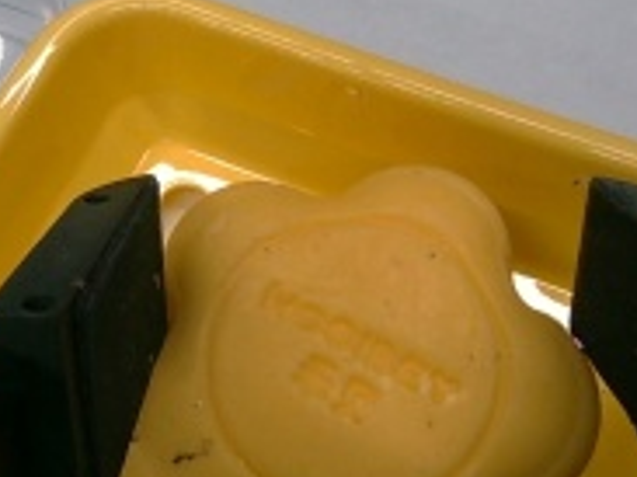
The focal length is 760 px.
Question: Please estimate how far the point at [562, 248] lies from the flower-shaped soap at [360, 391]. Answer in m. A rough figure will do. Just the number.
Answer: 0.06

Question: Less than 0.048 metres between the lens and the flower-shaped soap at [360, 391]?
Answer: No.

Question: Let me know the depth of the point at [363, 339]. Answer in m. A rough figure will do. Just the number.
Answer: 0.10

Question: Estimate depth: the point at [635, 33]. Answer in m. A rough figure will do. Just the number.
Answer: 0.17

